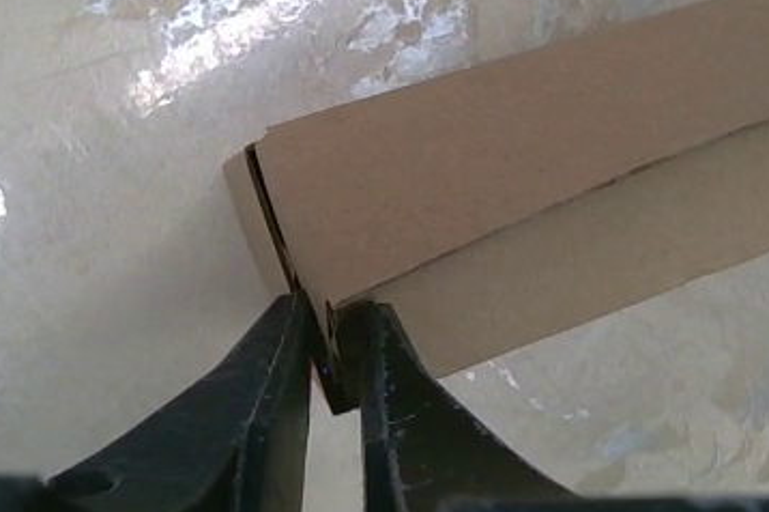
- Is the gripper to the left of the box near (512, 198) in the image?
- Yes
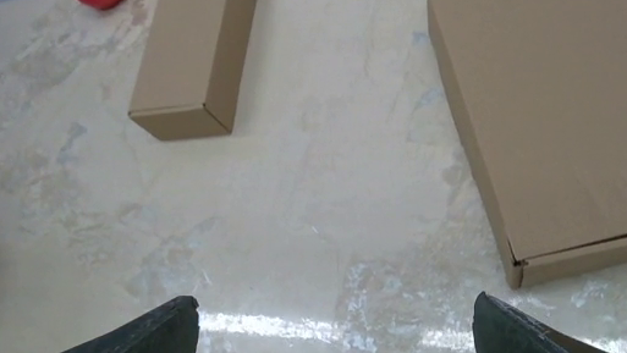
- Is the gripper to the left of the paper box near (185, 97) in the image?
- No
